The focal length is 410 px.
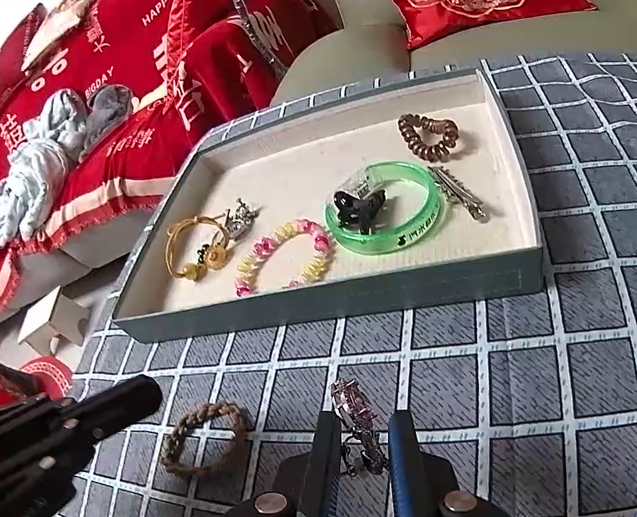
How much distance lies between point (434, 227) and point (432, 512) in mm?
198

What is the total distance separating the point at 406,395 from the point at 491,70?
341 mm

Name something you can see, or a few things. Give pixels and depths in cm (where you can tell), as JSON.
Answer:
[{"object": "brown coil hair tie", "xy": [426, 135]}, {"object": "braided brown bracelet", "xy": [205, 441]}, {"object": "pink-and-silver hair clip", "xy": [355, 421], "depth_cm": 12.6}, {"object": "green bangle", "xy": [386, 214]}, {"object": "silver clip", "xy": [461, 194], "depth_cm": 24.7}, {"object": "pink-and-yellow bead bracelet", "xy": [283, 258]}]

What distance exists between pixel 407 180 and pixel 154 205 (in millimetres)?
1008

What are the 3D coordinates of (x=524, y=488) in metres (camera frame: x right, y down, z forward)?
(0.084, 0.093, 0.133)

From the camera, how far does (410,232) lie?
0.784 feet

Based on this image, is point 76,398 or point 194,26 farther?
point 194,26

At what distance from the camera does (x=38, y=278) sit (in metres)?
1.424

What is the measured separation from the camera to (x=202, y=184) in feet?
1.356

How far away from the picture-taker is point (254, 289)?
0.916ft

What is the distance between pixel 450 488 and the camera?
0.079 meters

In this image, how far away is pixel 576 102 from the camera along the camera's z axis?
27.9 centimetres

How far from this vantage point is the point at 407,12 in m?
0.782

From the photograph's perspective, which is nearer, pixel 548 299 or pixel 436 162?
pixel 548 299

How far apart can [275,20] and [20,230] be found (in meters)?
1.163

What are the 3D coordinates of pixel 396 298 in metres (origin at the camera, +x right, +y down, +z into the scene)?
(0.041, 0.021, 0.213)

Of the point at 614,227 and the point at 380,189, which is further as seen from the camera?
the point at 380,189

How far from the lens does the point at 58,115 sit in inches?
55.15
